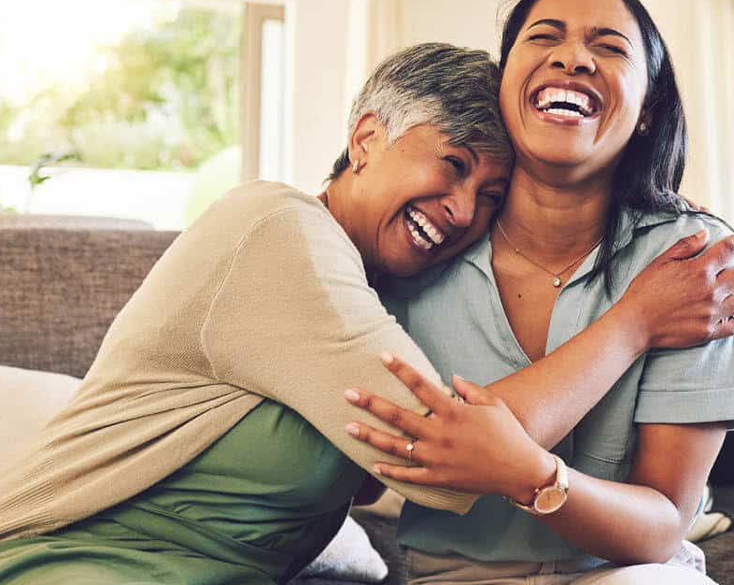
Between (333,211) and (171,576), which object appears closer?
(171,576)

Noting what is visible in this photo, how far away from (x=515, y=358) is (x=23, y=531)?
65 centimetres

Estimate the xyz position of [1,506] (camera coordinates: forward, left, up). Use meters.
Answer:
(1.12, 0.43, -0.25)

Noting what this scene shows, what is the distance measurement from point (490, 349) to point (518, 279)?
116mm

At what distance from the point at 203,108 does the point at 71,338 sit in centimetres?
755

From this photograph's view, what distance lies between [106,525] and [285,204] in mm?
433

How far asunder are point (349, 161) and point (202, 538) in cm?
56

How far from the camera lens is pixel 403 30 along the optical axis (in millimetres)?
6547

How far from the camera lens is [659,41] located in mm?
1329

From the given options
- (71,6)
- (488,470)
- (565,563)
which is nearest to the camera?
(488,470)

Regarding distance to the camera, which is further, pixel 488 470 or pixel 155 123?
pixel 155 123

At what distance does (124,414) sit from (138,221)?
1592 millimetres

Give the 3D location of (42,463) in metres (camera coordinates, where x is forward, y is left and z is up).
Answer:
(1.13, 0.38, -0.20)

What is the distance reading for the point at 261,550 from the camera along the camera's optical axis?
3.80 feet

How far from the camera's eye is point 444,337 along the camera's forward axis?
1331 mm

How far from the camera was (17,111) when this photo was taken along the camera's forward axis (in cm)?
839

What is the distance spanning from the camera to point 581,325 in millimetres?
1269

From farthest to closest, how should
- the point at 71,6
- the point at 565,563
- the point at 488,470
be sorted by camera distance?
1. the point at 71,6
2. the point at 565,563
3. the point at 488,470

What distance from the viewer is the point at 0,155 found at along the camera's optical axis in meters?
8.40

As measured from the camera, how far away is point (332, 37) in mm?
6789

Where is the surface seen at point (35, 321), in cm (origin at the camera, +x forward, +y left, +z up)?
(186, 65, -6)

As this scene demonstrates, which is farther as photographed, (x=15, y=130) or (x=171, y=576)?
(x=15, y=130)

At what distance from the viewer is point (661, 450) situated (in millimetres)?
1157
